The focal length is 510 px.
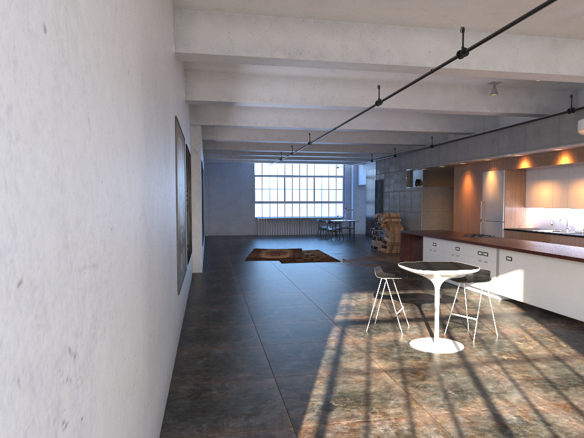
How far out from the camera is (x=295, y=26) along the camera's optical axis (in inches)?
247

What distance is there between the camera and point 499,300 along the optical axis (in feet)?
28.4

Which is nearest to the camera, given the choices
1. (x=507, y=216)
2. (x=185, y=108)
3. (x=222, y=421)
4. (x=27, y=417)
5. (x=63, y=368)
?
(x=27, y=417)

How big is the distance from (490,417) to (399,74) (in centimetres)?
663

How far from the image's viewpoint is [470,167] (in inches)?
535

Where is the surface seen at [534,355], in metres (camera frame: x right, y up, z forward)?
(2.43, -1.38, 5.57)

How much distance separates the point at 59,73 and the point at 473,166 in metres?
13.2

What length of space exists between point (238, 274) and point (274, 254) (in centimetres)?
403

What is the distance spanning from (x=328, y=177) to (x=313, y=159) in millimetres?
4019

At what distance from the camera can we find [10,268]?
93cm

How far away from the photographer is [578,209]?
10.8m

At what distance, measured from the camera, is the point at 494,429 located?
12.4 feet

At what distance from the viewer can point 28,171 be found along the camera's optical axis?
1031 mm

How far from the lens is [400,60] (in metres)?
6.58

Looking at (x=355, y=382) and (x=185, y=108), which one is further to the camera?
(x=185, y=108)

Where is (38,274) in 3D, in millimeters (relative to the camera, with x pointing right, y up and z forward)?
(-592, -95, 1087)

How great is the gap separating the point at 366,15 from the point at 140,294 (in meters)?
4.83

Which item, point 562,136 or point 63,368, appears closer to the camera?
point 63,368

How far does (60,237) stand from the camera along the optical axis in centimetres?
125

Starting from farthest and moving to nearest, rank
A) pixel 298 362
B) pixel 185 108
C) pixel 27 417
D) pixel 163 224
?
pixel 185 108 → pixel 298 362 → pixel 163 224 → pixel 27 417

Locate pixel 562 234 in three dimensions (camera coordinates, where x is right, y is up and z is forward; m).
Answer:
(4.98, -0.08, 10.10)

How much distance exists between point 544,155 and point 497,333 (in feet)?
18.5

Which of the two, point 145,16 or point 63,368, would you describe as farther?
point 145,16
